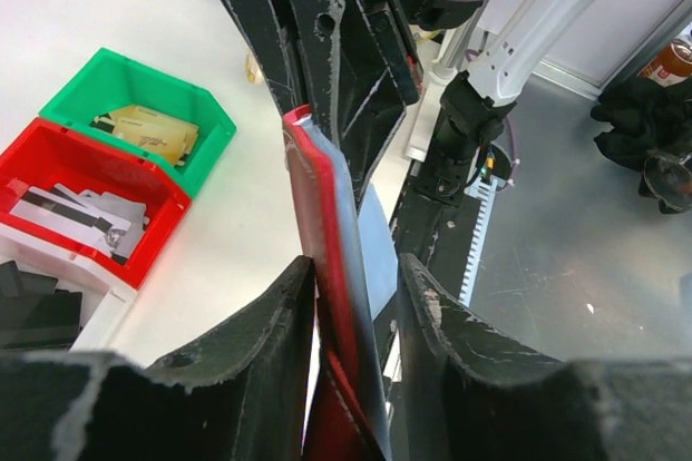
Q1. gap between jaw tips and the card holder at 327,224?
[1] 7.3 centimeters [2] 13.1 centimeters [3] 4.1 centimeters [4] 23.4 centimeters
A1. [3]

